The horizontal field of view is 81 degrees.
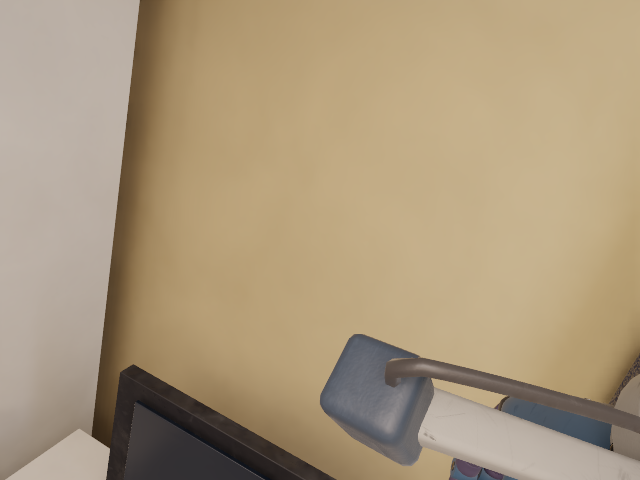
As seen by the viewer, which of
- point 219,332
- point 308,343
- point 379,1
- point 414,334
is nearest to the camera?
point 379,1

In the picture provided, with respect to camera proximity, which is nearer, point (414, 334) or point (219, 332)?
point (414, 334)

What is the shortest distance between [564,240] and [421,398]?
78.0 centimetres

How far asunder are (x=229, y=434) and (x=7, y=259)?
539 millimetres

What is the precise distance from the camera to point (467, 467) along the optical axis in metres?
0.245

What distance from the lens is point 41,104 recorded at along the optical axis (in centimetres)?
67.5

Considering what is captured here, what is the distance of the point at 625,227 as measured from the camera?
0.677 meters

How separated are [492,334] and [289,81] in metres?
0.706

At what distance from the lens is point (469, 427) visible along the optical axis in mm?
81

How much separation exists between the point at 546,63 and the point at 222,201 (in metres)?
0.751

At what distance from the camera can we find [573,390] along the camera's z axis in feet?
2.492

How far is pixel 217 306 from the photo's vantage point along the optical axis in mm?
1039

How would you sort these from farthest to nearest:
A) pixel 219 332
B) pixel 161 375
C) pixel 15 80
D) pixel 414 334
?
pixel 161 375 > pixel 219 332 > pixel 414 334 > pixel 15 80

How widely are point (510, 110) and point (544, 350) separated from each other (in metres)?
0.481

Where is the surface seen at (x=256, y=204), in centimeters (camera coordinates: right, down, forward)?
(-15.8, -8.8, 93.4)

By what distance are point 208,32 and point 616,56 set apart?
2.712ft

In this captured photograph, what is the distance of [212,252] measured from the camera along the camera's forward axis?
1.010 meters

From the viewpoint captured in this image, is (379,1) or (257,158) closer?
(379,1)

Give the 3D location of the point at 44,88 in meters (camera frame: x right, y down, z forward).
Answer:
(-0.491, -0.270, 0.671)

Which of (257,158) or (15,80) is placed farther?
(257,158)

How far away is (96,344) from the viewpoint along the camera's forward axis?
3.308ft

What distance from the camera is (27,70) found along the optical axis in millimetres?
637

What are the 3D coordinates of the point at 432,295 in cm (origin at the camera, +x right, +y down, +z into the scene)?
(24.6, 12.1, 82.3)
